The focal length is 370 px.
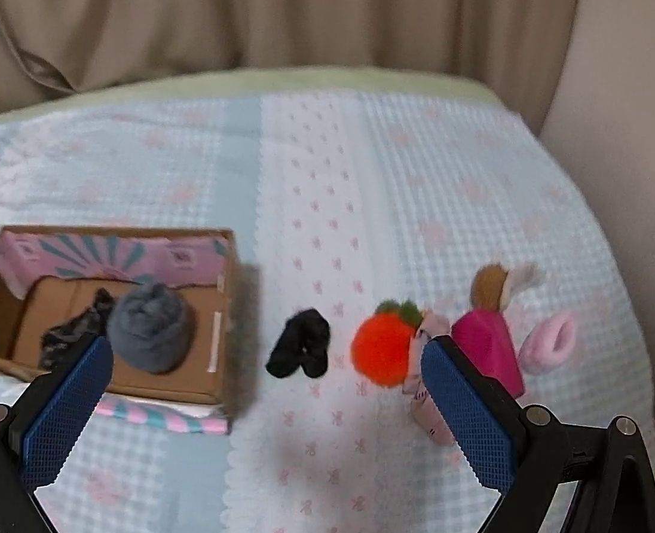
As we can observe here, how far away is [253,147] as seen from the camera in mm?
640

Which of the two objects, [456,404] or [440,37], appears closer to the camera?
[456,404]

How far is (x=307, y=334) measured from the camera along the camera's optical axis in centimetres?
39.8

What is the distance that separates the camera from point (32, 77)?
0.586m

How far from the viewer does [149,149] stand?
24.53 inches

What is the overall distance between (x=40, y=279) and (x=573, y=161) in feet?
3.446

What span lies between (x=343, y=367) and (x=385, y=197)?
0.293 meters

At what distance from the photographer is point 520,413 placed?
0.077 metres

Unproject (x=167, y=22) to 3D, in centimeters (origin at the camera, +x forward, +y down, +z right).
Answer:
(60.0, -51.7, -32.2)

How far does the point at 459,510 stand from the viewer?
1.072ft

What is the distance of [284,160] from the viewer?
62.4 centimetres

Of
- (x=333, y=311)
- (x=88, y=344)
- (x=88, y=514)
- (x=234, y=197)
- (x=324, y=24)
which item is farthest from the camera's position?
(x=324, y=24)

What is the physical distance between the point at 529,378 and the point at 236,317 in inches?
15.46

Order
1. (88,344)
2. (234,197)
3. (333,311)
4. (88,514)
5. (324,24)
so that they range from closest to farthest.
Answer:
(88,344), (88,514), (333,311), (234,197), (324,24)

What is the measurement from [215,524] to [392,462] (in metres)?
0.199

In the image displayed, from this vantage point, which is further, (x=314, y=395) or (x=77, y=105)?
(x=77, y=105)

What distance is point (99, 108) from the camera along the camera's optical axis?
2.322 feet

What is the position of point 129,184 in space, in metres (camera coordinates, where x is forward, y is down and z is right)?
(0.568, -0.142, -0.345)

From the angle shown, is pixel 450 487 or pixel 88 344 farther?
pixel 450 487

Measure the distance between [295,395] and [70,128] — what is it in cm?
77.8

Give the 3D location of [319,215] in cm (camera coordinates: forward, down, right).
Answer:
(55.6, -7.7, -1.2)

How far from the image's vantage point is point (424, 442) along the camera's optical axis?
375 millimetres

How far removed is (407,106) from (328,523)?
2.559 feet
